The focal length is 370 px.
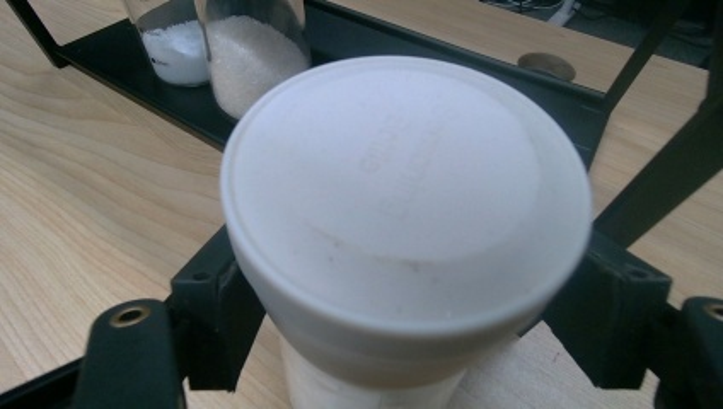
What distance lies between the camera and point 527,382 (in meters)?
0.17

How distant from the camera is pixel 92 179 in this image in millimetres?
232

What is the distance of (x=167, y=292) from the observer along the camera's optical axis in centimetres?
19.1

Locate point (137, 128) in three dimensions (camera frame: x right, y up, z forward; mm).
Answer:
(-159, 54, 262)

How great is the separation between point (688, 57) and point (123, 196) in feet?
7.68

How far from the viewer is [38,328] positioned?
176 millimetres

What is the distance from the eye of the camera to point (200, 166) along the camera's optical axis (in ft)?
0.80

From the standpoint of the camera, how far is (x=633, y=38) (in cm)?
182.8

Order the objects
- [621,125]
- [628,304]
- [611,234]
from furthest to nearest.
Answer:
[621,125], [611,234], [628,304]

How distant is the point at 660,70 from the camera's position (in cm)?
33.9

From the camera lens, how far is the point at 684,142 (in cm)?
8.3

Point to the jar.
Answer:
(401, 196)

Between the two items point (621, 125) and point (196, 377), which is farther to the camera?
point (621, 125)

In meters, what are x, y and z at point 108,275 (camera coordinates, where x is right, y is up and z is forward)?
(-0.134, -0.037, 0.194)

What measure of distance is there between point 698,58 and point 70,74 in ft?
7.74

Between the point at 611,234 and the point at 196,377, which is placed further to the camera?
the point at 611,234

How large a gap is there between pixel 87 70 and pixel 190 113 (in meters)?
0.10

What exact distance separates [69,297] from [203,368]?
167 mm
